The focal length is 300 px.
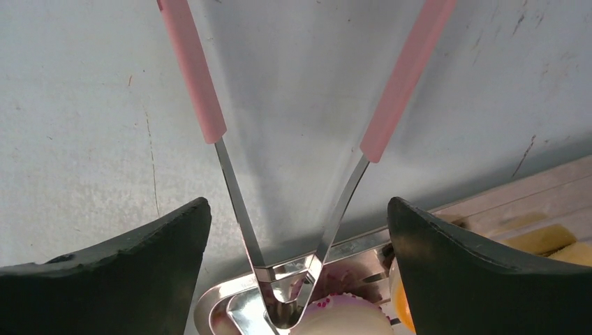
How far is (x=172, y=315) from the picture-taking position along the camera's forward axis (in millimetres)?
108

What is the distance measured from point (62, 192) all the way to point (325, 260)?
0.517 feet

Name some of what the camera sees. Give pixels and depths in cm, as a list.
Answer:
- white doughnut (341, 317): 17.5 cm

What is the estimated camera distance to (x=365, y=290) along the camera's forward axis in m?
0.195

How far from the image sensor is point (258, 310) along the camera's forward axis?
0.203m

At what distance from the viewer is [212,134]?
0.477ft

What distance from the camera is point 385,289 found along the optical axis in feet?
0.645

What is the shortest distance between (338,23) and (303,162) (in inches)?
2.80

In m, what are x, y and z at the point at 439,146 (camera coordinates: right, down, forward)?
(0.077, -0.012, 0.164)

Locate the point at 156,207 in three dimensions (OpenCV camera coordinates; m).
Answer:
(-0.083, 0.023, 0.174)

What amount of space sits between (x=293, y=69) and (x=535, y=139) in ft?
0.449

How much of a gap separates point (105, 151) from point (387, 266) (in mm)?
178

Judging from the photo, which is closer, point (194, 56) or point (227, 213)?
point (194, 56)

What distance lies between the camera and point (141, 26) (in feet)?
0.454

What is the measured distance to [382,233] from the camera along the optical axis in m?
0.175

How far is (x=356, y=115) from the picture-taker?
0.156 m
